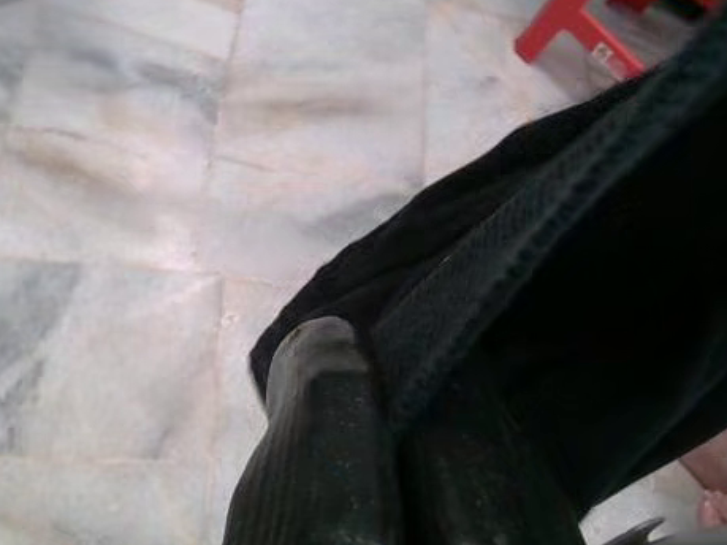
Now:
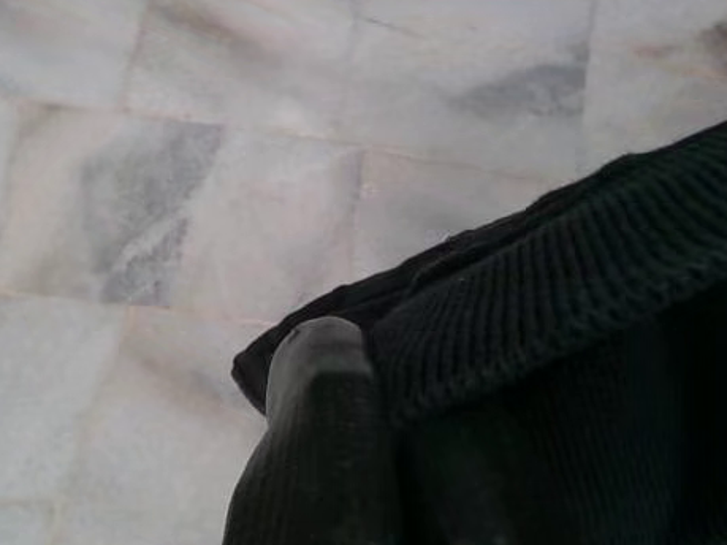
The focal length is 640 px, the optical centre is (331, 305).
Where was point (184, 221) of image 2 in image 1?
[40, 362]
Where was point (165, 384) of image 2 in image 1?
[21, 540]
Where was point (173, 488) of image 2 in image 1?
out of view
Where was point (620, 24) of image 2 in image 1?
[448, 156]
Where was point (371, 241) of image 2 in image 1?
[235, 368]
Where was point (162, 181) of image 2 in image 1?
[16, 322]
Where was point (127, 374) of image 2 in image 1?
out of view
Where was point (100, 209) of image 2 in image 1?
out of view
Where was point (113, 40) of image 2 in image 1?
out of view
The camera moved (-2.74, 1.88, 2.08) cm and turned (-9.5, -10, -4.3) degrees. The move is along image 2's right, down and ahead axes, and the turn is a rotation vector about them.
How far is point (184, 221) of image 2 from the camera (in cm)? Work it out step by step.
Match in image 1: (40, 362)
Lens distortion: small
Without the rotation = (40, 362) rotated by (9.5, 10, 4.3) degrees = (167, 239)
Parallax in y = 239 − 221 = 18 px
Pixels from centre = 239 − 305 = -66 px
Depth = (focal length × move down − pixels from centre × move ahead) / parallax = (640 × 1.88 − (-66) × 2.08) / 18 = (1203.2 − (-137.28)) / 18 = 1340.48 / 18 = 74.5 cm
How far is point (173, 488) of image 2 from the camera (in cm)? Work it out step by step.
Match in image 1: out of view, so can't triangulate
Estimated depth ≈ 67.7 cm
